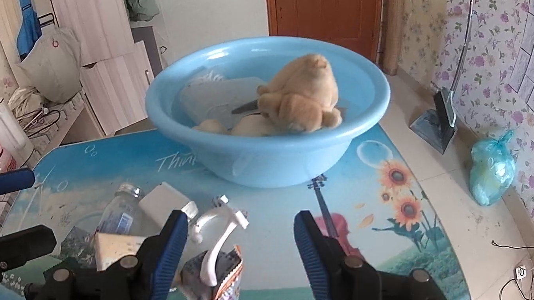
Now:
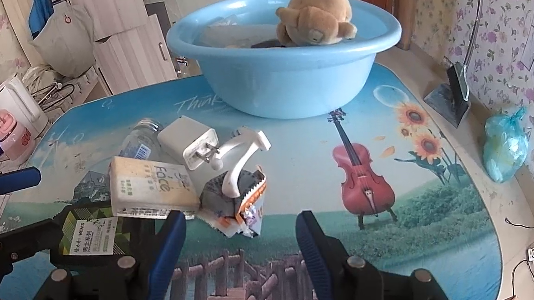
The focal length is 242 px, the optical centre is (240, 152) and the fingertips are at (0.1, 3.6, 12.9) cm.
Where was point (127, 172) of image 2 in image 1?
[110, 252]
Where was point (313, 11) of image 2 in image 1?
[296, 101]
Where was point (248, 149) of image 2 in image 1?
[226, 228]
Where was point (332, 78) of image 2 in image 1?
[314, 156]
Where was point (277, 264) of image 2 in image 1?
out of view
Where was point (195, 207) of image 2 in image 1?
[177, 282]
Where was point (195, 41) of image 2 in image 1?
[174, 104]
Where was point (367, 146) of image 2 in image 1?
[346, 216]
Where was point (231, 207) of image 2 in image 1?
[209, 292]
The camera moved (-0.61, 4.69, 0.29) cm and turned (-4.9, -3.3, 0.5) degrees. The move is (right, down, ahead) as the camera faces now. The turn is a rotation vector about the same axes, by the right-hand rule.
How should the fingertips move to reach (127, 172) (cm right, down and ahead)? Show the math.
In image 1: (110, 252)
Lens distortion: too large to triangulate
Depth by eye ≈ 15.3 cm
Right of the camera ≈ -7.8 cm
Down from the camera ≈ 1.4 cm
From the fingertips = (right, down, depth) - fingertips = (-7.8, 1.4, 15.3) - (0.1, 3.6, 12.9) = (-7.9, -2.2, 2.4) cm
Between the fingers? no
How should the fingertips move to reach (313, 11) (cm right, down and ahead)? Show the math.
In image 1: (296, 101)
Lens distortion: too large to triangulate
Depth by eye ≈ 12.6 cm
Right of the camera ≈ 4.5 cm
Down from the camera ≈ -8.7 cm
From the fingertips = (right, down, depth) - fingertips = (4.5, -8.7, 12.6) - (0.1, 3.6, 12.9) = (4.4, -12.3, -0.3) cm
Between the fingers? no
